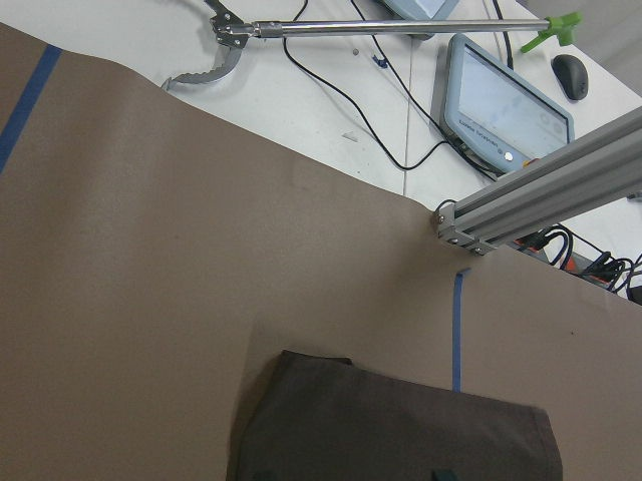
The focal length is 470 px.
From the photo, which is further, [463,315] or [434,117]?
[434,117]

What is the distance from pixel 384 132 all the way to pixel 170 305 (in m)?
0.429

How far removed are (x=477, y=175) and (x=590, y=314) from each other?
0.260m

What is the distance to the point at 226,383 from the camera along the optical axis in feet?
1.075

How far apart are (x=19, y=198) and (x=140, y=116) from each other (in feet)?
0.351

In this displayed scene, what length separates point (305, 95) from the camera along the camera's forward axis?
599 millimetres

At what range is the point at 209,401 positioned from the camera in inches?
12.51

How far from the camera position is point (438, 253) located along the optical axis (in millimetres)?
475

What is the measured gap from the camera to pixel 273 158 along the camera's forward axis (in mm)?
410

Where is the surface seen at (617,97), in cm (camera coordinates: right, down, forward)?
(70.8, -34.9, 111.1)

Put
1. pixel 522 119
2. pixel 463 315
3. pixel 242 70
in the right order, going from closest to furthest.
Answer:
pixel 463 315
pixel 242 70
pixel 522 119

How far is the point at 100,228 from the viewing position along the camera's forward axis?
31.8 centimetres

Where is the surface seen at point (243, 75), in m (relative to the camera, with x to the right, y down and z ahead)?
(-0.093, -0.200, 0.557)

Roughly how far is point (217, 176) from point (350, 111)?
31.1cm

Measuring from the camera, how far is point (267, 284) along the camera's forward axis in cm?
36.8

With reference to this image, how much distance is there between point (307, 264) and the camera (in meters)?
0.393

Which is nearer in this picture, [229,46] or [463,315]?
[463,315]

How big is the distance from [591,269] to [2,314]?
72.0 centimetres

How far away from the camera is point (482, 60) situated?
0.794 m

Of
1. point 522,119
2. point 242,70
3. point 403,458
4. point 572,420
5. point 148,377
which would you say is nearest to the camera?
point 148,377

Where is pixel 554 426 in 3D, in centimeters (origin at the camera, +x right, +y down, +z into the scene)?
(24.1, 19.1, 48.3)

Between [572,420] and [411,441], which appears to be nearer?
[411,441]

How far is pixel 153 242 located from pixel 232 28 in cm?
32.3
